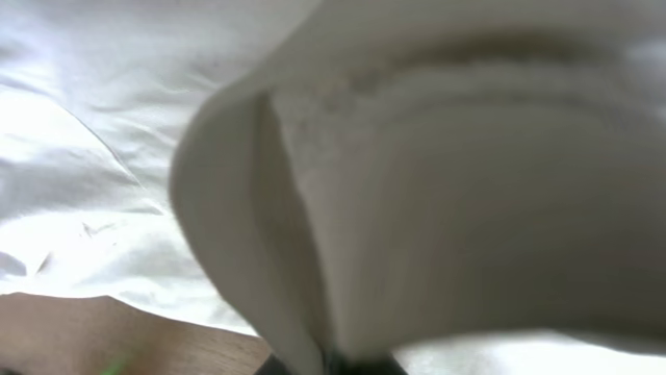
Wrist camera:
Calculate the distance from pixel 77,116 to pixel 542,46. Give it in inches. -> ~7.7 inches
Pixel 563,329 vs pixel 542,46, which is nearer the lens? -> Pixel 542,46
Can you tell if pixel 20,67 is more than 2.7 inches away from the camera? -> Yes
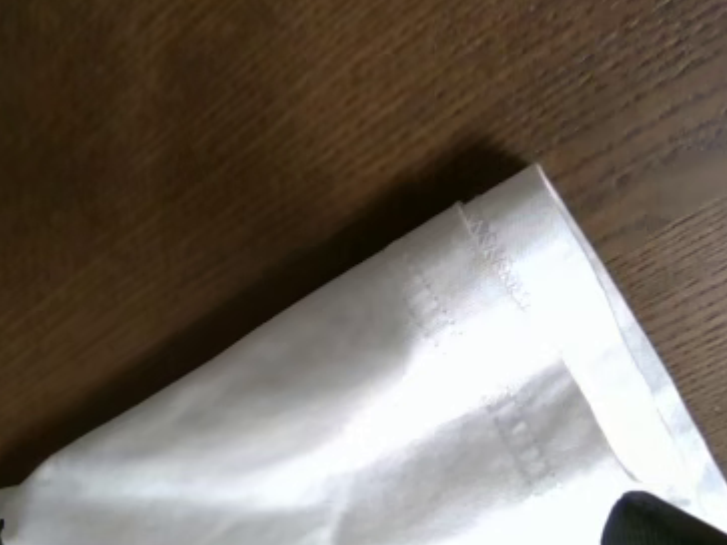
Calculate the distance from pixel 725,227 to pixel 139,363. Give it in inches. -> ~5.9 inches
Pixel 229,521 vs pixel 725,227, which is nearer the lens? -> Pixel 725,227
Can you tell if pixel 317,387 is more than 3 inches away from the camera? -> Yes
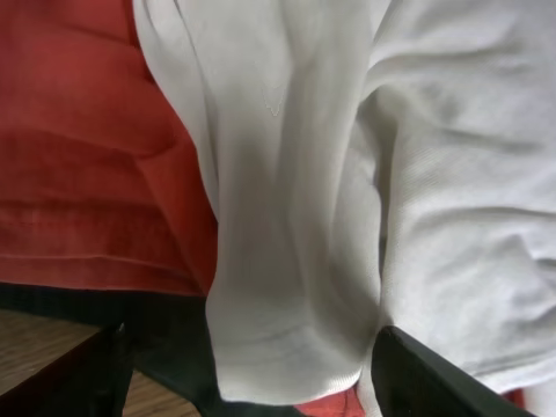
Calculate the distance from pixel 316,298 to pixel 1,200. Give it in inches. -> ~3.4 inches
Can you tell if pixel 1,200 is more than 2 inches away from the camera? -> Yes
